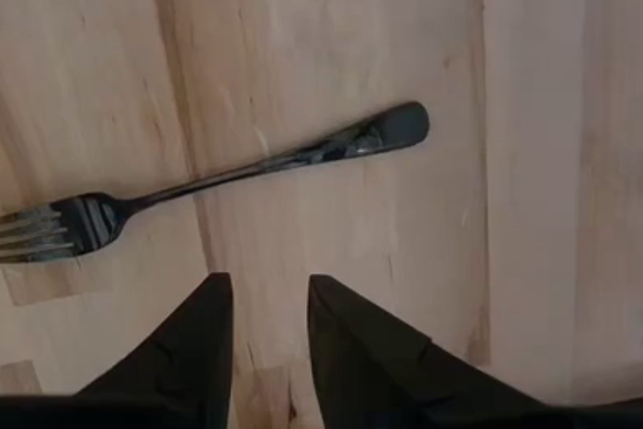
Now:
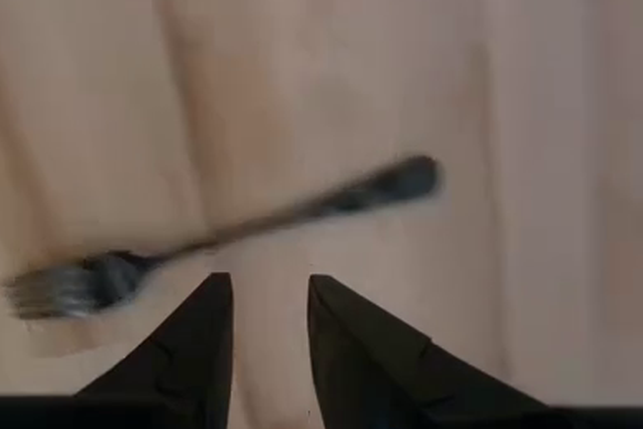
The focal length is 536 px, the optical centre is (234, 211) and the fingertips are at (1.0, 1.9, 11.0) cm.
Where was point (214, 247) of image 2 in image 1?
[196, 192]
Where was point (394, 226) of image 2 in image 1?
[381, 174]
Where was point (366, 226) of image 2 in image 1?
[353, 173]
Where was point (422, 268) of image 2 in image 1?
[408, 217]
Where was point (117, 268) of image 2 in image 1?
[97, 212]
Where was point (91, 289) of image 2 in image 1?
[69, 234]
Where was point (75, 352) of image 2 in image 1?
[52, 298]
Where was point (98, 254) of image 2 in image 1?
[75, 197]
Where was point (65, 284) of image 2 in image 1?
[41, 228]
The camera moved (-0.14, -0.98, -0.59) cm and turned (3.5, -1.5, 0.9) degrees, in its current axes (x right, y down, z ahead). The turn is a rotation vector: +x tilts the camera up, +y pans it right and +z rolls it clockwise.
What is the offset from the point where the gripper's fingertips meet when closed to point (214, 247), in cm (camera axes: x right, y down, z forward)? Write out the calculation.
In image 1: (196, 192)
Lens distortion: small
Corrected for the turn = (196, 192) rotated by (-3.5, 1.5, -0.9) degrees = (210, 225)
Parallax in y = 225 - 247 = -22 px
Pixels from centre = 225 - 211 = 14 px
Depth = (focal length × move down - pixels from centre × move ahead) / parallax = (536 × (-0.98) - 14 × (-0.59)) / (-22) = (-525.28 - (-8.26)) / (-22) = -517.02 / (-22) = 23.5 cm
Right of the camera = (x - centre x) × depth / focal length = (214 - 234) × 23.5 / 536 = -0.9 cm
Down from the camera = (y - centre y) × depth / focal length = (247 - 211) × 23.5 / 536 = 1.6 cm
Offset = (right, down, depth) - fingertips = (-0.9, 1.6, 23.5) - (1.0, 1.9, 11.0) = (-1.9, -0.3, 12.5) cm
Between the fingers? no
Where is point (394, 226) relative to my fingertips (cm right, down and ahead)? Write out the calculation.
In image 1: (381, 174)
Lens distortion: small
Corrected for the turn = (381, 174) rotated by (-3.5, 1.5, -0.9) degrees = (395, 204)
Parallax in y = 204 - 226 = -22 px
Pixels from centre = 204 - 211 = -7 px
Depth = (focal length × move down - pixels from centre × move ahead) / parallax = (536 × (-0.98) - (-7) × (-0.59)) / (-22) = (-525.28 - 4.13) / (-22) = -529.41 / (-22) = 24.1 cm
Right of the camera = (x - centre x) × depth / focal length = (394 - 234) × 24.1 / 536 = 7.2 cm
Down from the camera = (y - centre y) × depth / focal length = (226 - 211) × 24.1 / 536 = 0.7 cm
Offset = (right, down, depth) - fingertips = (7.2, 0.7, 24.1) - (1.0, 1.9, 11.0) = (6.2, -1.2, 13.1) cm
Between the fingers? no
